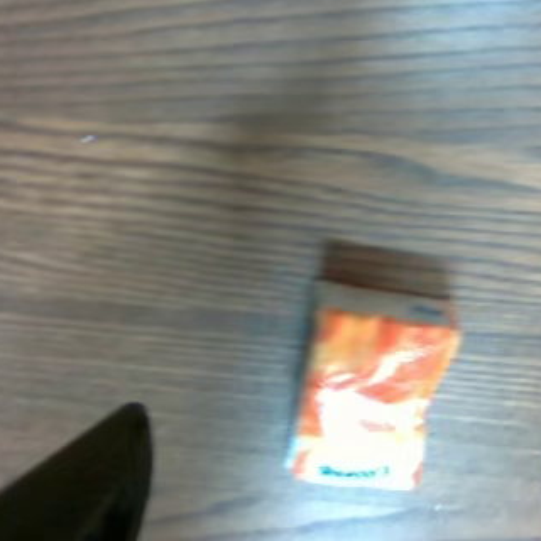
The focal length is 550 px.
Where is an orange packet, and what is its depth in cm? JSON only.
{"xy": [387, 337], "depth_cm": 19.0}
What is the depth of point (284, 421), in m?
0.235
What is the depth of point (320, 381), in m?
0.193
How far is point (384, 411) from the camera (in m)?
0.195
